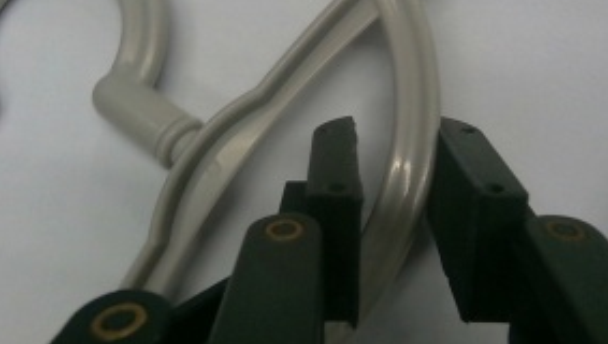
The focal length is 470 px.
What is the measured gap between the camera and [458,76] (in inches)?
4.43

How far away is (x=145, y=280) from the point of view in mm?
116

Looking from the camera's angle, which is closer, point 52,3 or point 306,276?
point 306,276

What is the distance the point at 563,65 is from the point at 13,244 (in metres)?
0.146

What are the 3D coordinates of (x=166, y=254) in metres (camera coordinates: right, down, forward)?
(-0.032, 0.019, 0.117)

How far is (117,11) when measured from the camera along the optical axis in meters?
0.130

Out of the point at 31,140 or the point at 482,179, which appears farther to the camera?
the point at 31,140

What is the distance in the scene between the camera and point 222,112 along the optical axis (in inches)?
4.46

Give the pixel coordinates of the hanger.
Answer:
[409,147]

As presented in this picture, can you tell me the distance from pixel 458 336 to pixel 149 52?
0.103m

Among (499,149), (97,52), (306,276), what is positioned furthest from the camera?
(97,52)

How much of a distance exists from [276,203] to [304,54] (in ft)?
0.122

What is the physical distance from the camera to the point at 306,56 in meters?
0.114

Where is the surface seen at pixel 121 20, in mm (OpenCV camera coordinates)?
(-49, -41, 129)

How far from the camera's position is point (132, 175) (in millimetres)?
125

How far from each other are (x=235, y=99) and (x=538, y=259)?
77 millimetres

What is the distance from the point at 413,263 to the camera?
0.109m

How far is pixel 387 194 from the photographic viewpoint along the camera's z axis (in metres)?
0.087
